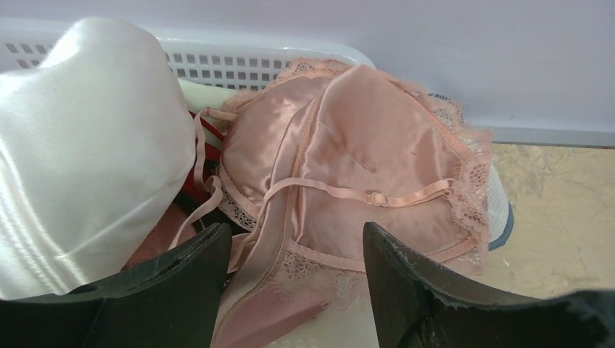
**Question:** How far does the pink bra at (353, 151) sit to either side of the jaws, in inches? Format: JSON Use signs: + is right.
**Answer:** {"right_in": 1.3}

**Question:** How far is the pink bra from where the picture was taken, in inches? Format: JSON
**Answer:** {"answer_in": 7.7}

